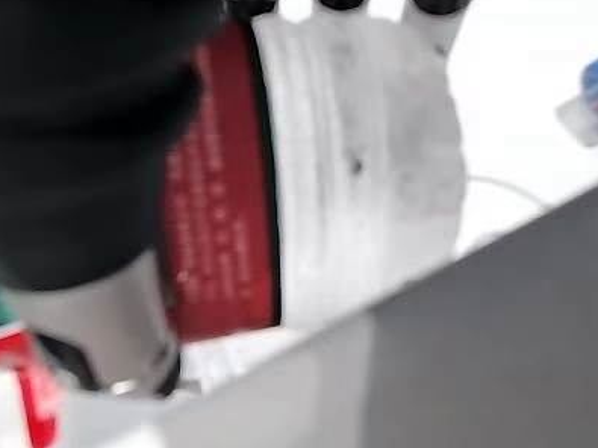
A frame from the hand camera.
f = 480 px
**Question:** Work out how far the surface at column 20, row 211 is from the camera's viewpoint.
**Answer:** It's about 6.1 centimetres away.

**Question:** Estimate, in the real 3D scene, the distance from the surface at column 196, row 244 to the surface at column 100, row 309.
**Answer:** ~2.1 centimetres

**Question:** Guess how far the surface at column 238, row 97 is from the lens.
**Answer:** It's 9.1 centimetres away.

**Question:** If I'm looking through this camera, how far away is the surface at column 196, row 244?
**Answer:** The camera is 9.3 centimetres from the surface at column 196, row 244.

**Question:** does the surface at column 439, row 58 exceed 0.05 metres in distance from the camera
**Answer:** yes

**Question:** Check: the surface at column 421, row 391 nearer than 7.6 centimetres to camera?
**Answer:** no

